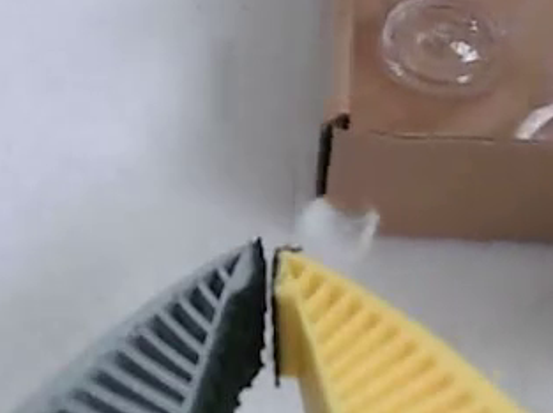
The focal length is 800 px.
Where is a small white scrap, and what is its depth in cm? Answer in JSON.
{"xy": [333, 228], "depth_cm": 25.1}
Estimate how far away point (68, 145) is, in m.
0.27
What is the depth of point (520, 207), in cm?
23.8
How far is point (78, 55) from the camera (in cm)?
28.5
